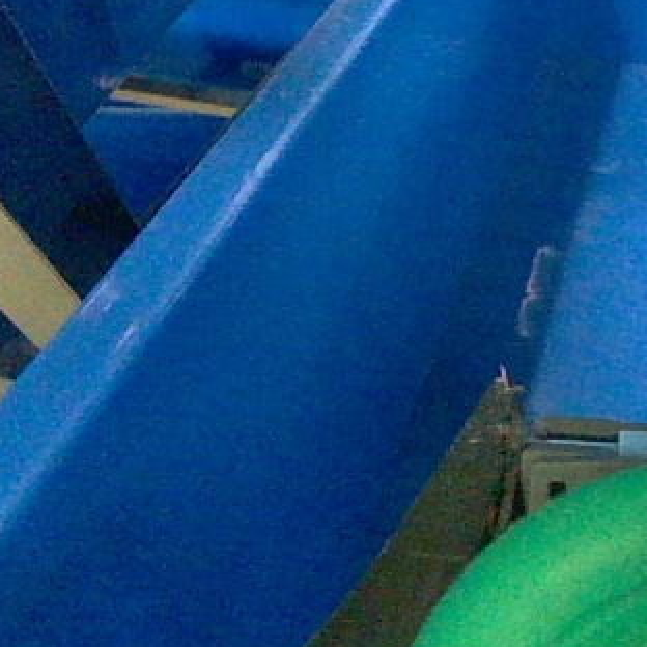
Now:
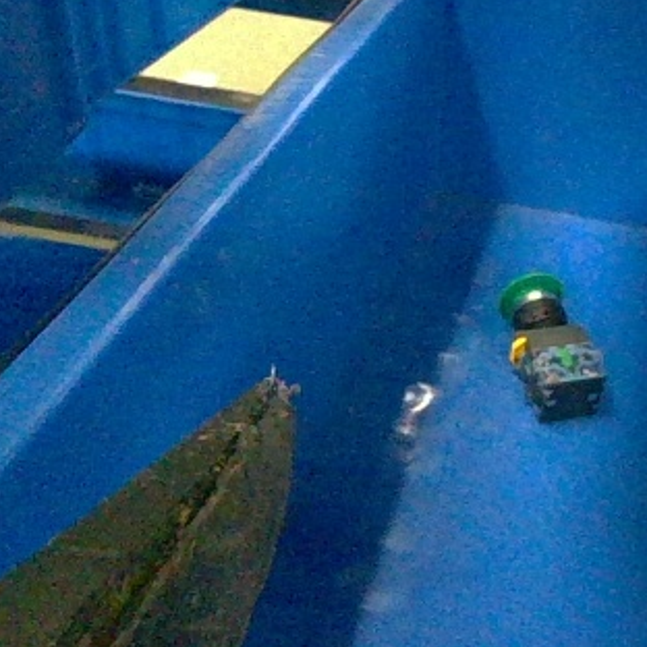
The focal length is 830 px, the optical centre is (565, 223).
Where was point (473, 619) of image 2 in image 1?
hidden
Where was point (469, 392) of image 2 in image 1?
[601, 256]
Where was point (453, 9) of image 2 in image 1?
out of view
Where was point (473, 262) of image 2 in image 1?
[600, 123]
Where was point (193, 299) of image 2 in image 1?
[340, 139]
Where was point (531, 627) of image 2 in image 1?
out of view
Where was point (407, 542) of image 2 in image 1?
[550, 403]
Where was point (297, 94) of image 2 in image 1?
out of view
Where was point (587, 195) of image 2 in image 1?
out of view
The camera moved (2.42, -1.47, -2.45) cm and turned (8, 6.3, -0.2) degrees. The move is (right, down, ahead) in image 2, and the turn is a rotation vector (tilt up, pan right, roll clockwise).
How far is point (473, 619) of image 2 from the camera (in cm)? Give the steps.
In image 1: hidden, so can't triangulate
Depth by eye ≈ 33.0 cm
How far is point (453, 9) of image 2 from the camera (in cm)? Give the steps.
In image 1: out of view, so can't triangulate
Depth by eye ≈ 51.3 cm
